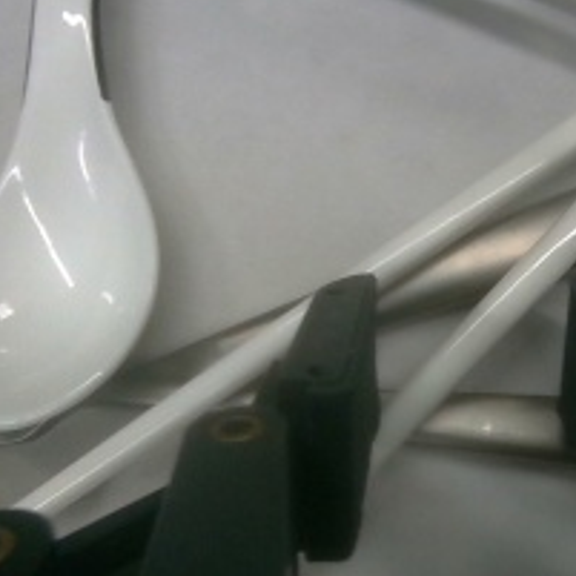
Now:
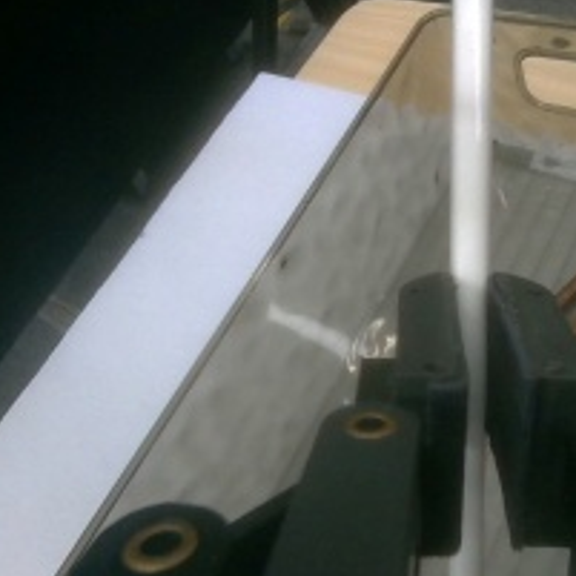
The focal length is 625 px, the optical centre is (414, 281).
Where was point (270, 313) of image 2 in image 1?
out of view
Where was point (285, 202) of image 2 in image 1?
out of view
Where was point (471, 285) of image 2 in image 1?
moved
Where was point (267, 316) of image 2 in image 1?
out of view
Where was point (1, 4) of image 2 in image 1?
out of view
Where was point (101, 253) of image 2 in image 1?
out of view
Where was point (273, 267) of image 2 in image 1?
out of view
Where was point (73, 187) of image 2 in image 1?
out of view
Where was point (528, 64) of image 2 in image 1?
out of view
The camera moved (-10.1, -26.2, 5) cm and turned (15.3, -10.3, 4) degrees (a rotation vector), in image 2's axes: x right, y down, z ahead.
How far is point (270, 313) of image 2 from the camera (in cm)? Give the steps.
Same point in image 1: out of view, so can't triangulate
Estimated depth ≈ 21.9 cm
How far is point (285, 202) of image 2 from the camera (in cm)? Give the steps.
Same point in image 1: out of view, so can't triangulate
Estimated depth ≈ 32.7 cm
